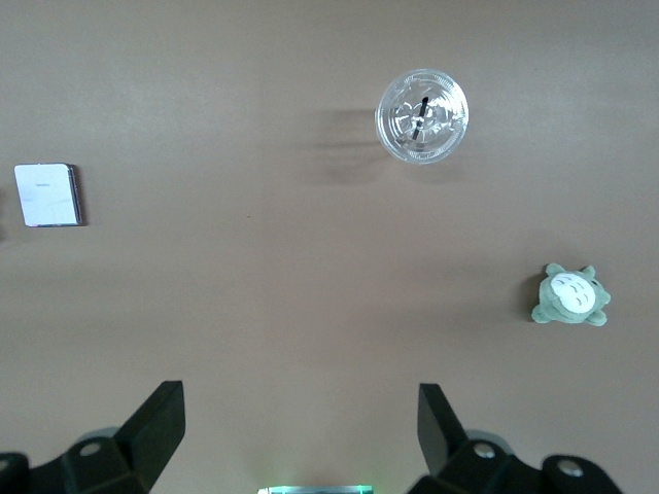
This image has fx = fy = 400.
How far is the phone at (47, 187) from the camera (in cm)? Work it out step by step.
Real size: about 8.6 cm
Edges: (46, 164), (50, 227)
Apparent size = sqrt((50 - 46)^2 + (227 - 164)^2) = 63 px
Distance from the camera = focal length * real size / apparent size = 400 * 8.6 / 63 = 54.6 cm
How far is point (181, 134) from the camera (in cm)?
55.2
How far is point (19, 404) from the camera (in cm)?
62.4
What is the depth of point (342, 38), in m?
0.536
